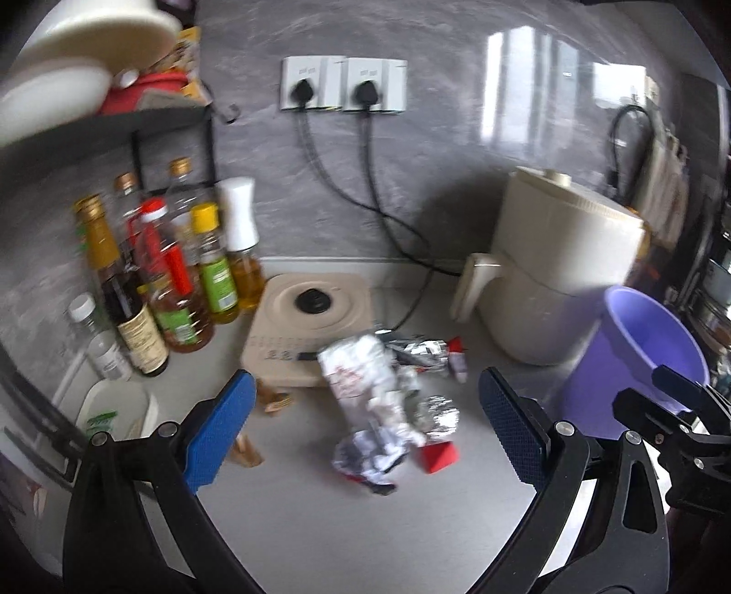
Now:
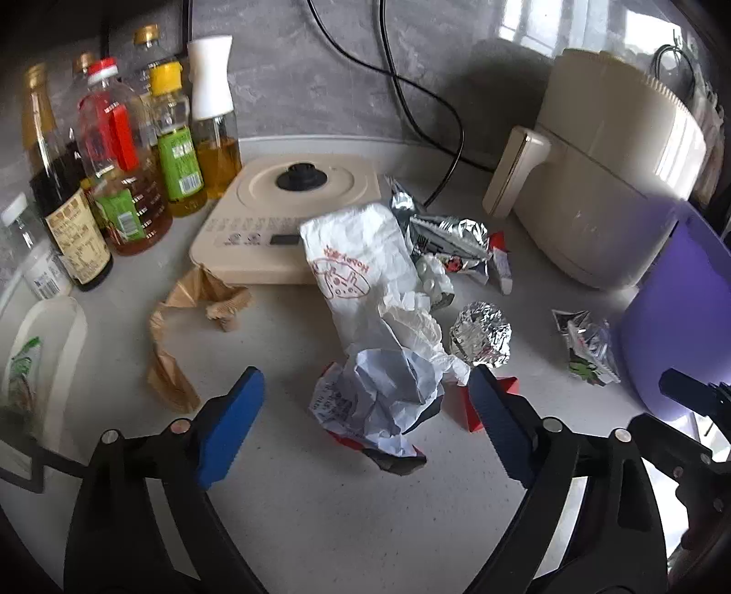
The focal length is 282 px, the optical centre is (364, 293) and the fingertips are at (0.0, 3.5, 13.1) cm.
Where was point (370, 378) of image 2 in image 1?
[362, 444]
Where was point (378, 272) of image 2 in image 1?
[369, 379]
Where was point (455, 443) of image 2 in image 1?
[417, 480]
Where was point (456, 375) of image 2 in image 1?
[414, 441]
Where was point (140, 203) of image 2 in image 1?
[193, 318]
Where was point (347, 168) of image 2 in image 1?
[348, 292]
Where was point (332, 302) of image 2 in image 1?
[341, 401]
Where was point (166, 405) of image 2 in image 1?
[237, 463]
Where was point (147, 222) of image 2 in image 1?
[198, 331]
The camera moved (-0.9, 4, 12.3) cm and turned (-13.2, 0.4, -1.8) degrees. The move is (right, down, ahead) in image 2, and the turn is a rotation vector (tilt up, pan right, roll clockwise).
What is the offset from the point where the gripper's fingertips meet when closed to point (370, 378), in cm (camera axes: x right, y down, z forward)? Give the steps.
Same point in image 1: (362, 444)
Lens distortion: too large to triangulate
Estimated depth ≈ 12.1 cm
Right of the camera ≈ 0.3 cm
Down from the camera ≈ 3.8 cm
From the fingertips = (right, down, depth) - fingertips = (0.3, 3.8, 12.1) - (0.0, 3.5, 13.1) = (0.3, 0.3, -1.0) cm
Between the fingers? yes
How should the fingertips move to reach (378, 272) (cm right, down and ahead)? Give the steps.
Same point in image 1: (369, 379)
Lens distortion: too large to triangulate
Estimated depth ≈ 20.1 cm
Right of the camera = (x - centre x) · depth / focal length = (378 - 364) · 20.1 / 282 = 1.0 cm
Down from the camera = (y - centre y) · depth / focal length = (272 - 293) · 20.1 / 282 = -1.5 cm
From the fingertips = (right, down, depth) - fingertips = (1.0, -1.5, 20.1) - (0.0, 3.5, 13.1) = (1.0, -5.0, 7.0) cm
Between the fingers? no
